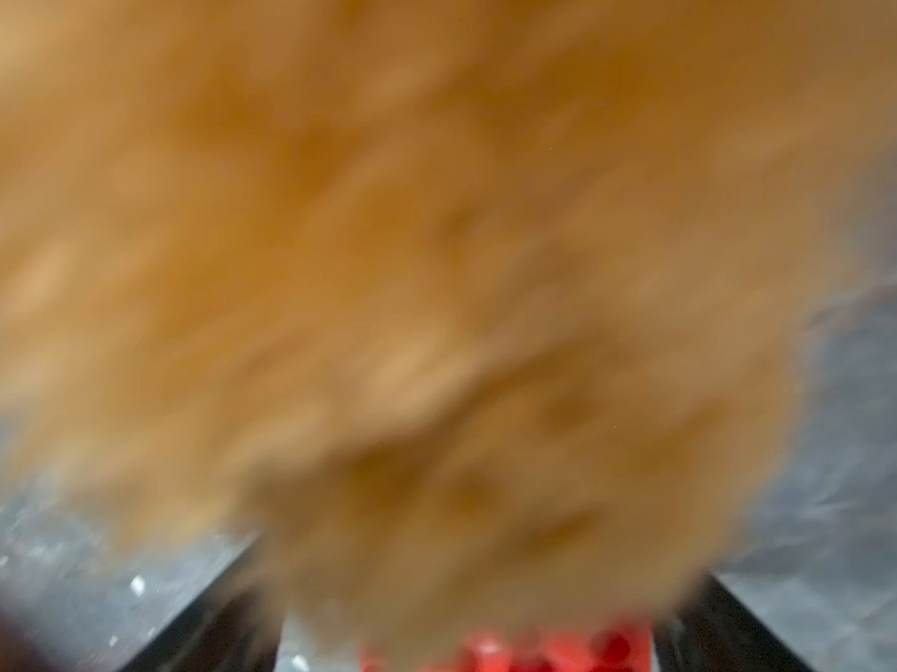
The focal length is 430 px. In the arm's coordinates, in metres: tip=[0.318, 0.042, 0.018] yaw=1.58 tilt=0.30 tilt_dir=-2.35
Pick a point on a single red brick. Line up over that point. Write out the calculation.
Single red brick: pixel (544, 661)
Where the gripper would land: (486, 519)
Offset right in the image ≈ 0.016 m
Offset up in the image ≈ -0.011 m
Image right, in the arm's axes = (cos(yaw), sin(yaw)) = (cos(1.58), sin(1.58)) = (-0.009, 1.000)
Image up, in the arm's axes = (-sin(yaw), cos(yaw)) = (-1.000, -0.009)
Move = offset right × image right + offset up × image up = 0.016 × (-0.009, 1.000) + (-0.011) × (-1.000, -0.009) = (0.011, 0.016) m
Target = tip + move = (0.318, 0.042) + (0.011, 0.016) = (0.329, 0.058) m
Length of the move = √(0.011² + 0.016²) = 0.019 m
Lined up to begin with (within 0.02 m)? 0.019 < 0.02, so yes
